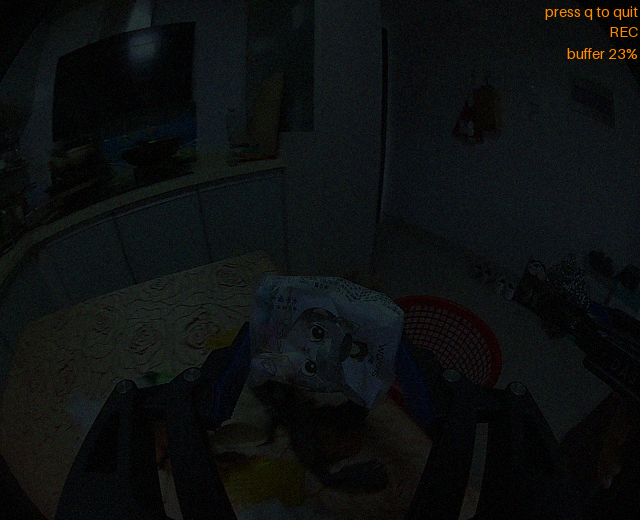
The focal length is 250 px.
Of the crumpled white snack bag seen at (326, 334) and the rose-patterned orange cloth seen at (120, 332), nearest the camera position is the crumpled white snack bag.
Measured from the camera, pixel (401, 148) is 2.00 meters away.
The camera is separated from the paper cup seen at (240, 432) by 0.16 meters.
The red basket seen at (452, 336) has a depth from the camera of 0.37 meters.
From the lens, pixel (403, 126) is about 1.87 meters away.
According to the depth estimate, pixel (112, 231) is 0.68 meters from the camera.
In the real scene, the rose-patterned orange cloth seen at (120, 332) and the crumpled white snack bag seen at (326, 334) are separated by 0.37 meters, point to point.
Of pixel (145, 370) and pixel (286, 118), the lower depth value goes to pixel (145, 370).
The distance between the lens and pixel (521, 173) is 1.19 meters.
